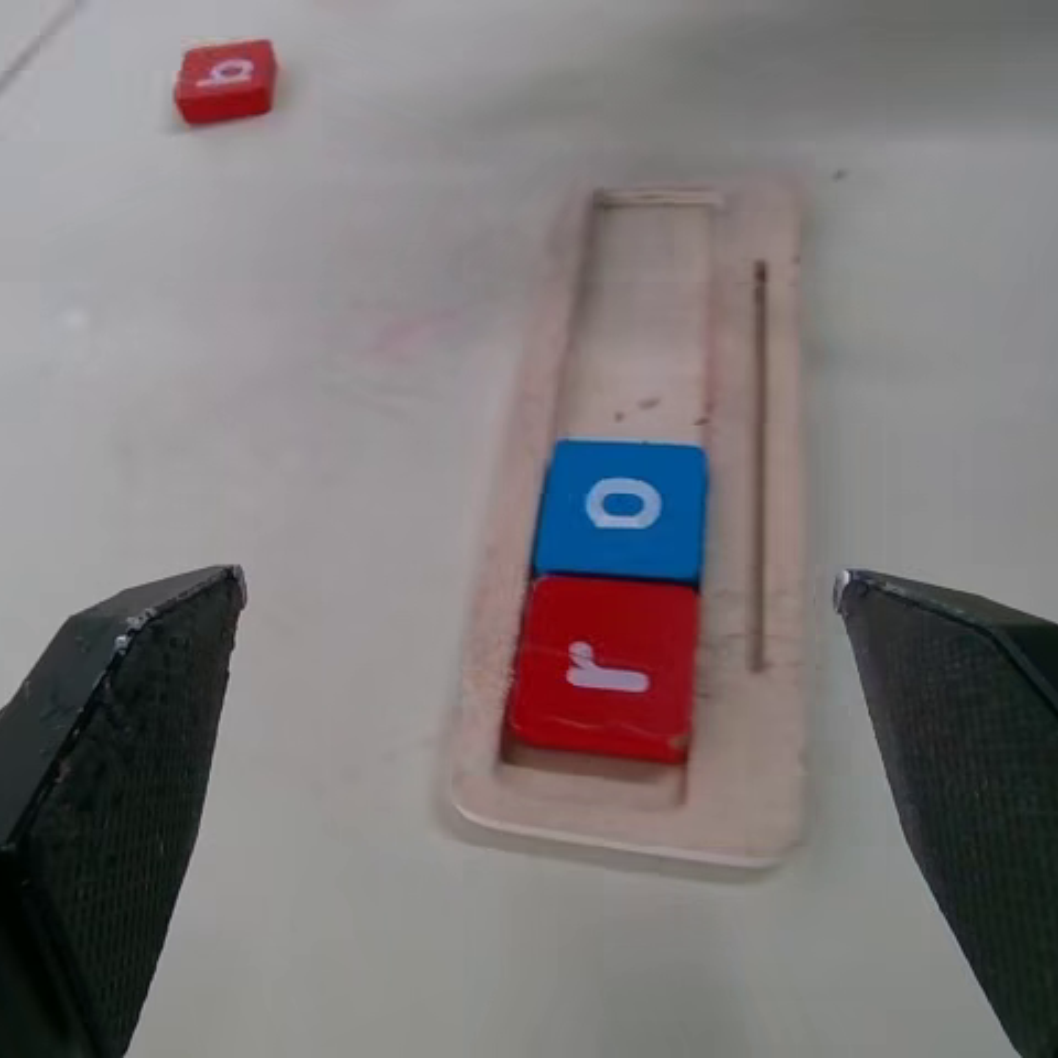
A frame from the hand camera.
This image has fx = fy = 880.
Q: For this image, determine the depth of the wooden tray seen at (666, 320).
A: About 204 millimeters from the camera.
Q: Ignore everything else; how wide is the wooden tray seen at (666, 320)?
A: About 62 millimeters, judging by the image.
